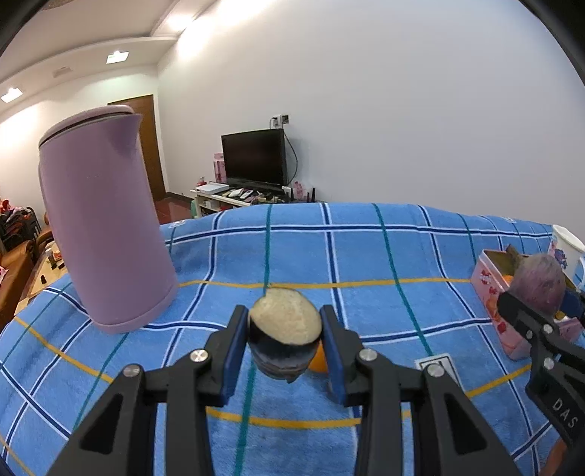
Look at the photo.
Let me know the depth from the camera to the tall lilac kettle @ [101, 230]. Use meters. 0.158
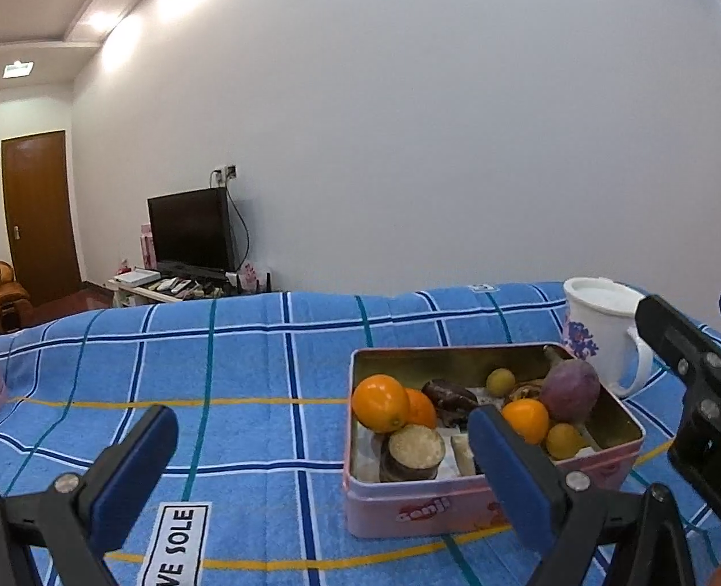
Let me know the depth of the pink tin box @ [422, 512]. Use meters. 0.155
